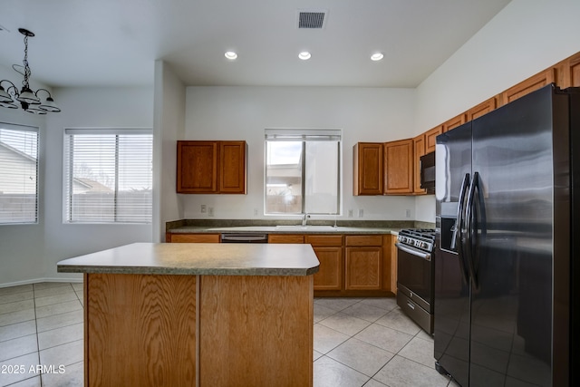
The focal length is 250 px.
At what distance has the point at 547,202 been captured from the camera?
113 cm

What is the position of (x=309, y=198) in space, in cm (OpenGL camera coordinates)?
(32, -9, -412)

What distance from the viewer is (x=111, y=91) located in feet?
13.3

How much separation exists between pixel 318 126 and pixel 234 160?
1.46 metres

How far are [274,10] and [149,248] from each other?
2.39m

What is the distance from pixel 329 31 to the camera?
2660 mm

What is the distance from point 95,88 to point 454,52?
5235 mm

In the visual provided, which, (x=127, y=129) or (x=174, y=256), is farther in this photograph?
(x=127, y=129)

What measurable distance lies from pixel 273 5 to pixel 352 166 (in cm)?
242

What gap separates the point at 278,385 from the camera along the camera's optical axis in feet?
4.68

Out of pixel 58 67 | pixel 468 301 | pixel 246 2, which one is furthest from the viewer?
pixel 58 67

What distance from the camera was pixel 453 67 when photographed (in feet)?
10.1

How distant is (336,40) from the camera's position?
9.22 feet

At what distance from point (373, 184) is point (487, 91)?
1654mm

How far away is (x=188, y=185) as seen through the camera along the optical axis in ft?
12.0

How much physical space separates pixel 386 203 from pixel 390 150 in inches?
33.9

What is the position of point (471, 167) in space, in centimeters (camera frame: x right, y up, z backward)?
(115, 17, -159)

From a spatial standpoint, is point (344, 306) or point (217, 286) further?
point (344, 306)

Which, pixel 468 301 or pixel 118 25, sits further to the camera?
pixel 118 25

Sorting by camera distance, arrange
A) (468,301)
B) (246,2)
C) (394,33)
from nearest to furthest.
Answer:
(468,301) < (246,2) < (394,33)

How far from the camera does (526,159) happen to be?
4.01 ft

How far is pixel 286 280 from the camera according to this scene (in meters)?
1.43

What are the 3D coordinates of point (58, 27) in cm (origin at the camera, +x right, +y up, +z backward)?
(-244, 175, -264)
